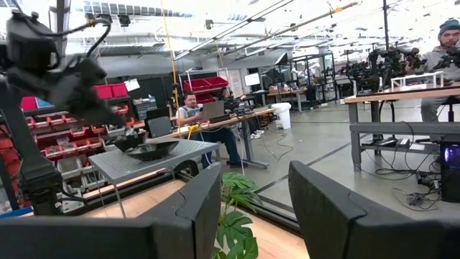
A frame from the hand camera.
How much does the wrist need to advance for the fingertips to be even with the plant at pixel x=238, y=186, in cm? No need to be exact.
About 21 centimeters.
